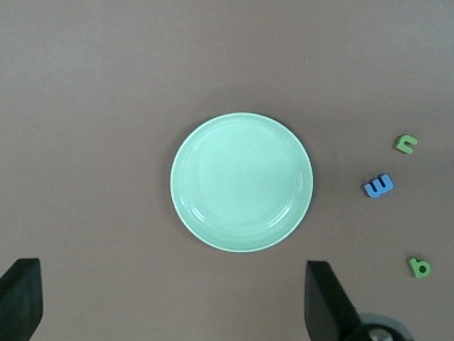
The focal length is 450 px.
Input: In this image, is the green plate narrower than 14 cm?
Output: no
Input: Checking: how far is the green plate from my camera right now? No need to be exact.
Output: 65 cm or so.
